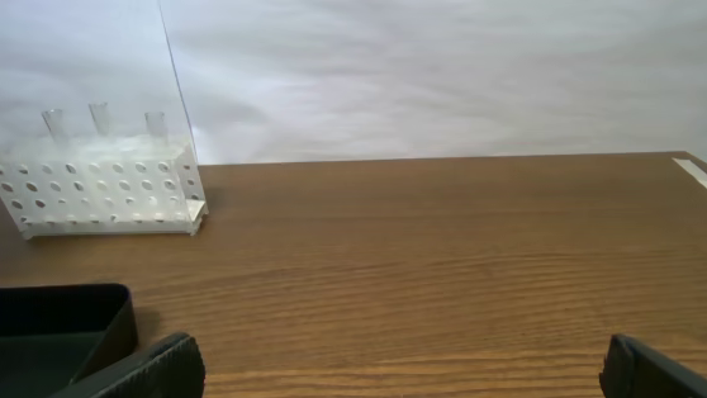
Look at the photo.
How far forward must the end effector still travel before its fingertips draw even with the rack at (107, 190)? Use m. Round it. 0.28 metres
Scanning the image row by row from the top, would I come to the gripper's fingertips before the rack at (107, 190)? no
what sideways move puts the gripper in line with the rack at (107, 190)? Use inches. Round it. left 13 inches
